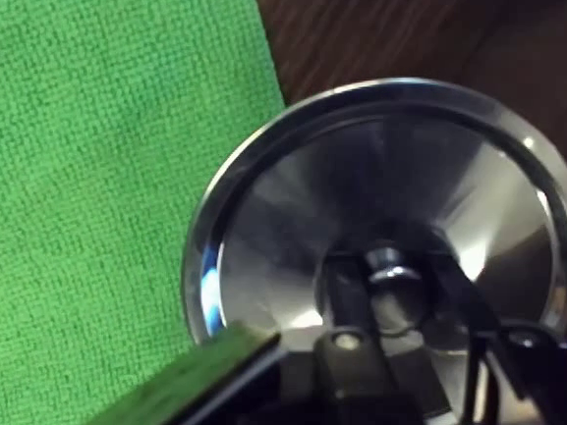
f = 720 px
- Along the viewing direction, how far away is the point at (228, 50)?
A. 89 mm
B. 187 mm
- B
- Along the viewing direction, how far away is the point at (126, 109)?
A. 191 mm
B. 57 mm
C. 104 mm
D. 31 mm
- A
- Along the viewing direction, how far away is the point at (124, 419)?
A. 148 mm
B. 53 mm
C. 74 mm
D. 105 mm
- D
